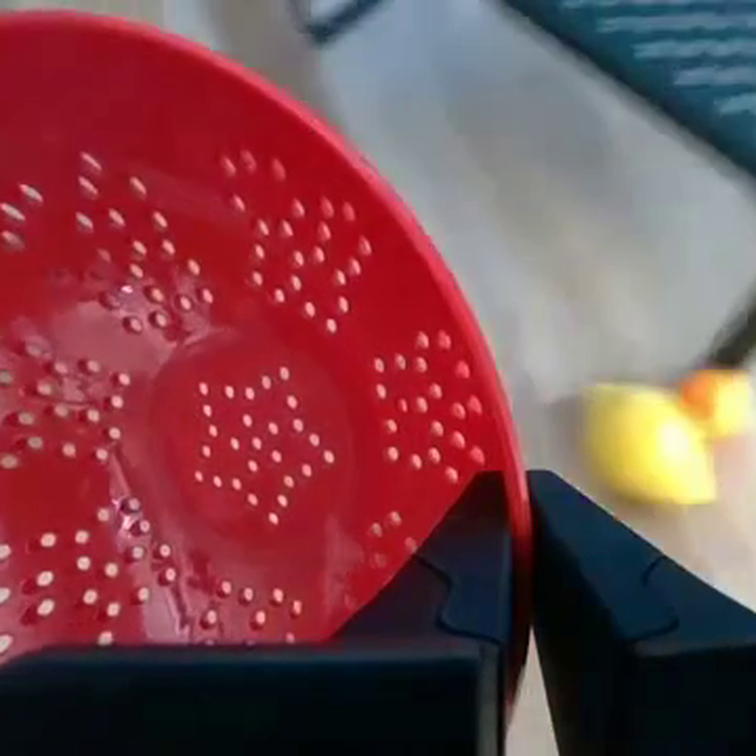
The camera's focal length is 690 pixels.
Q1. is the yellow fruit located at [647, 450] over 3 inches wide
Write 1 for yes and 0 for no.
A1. 0

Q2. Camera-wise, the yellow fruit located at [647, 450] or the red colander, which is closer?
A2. The red colander.

